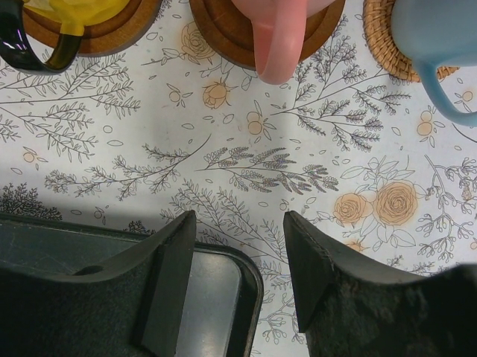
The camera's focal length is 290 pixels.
[request] I wonder which is closer to the gripper fingertips, the blue-handled cup seen at [425, 30] or the black rectangular tray seen at [253, 297].
[reply] The black rectangular tray.
[request] Is the gripper's aim off the pink-handled ceramic cup seen at [276, 44] by no more than 1.8 in? Return a boolean.
[reply] False
[request] How much more must the gripper move forward for its fingers to be level with the pink-handled ceramic cup seen at [276, 44]?
[reply] 1.6 in.
[request] Quick one: fingertip distance to the bright yellow cup seen at [74, 11]?
[reply] 5.8 in.
[request] Is the gap between the fingertips and the dark wooden coaster seen at [216, 30] smaller than 3 in? Return a boolean.
[reply] False
